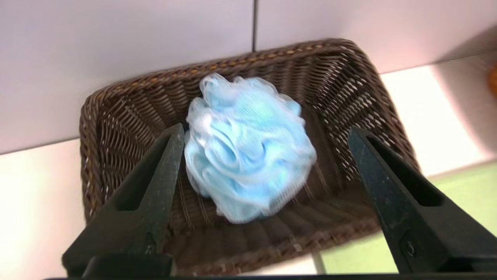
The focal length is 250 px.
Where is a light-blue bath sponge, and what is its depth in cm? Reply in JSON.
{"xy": [246, 167], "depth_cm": 21.6}
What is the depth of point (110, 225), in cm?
7.2
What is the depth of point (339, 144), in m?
0.317
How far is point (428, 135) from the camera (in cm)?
35.3
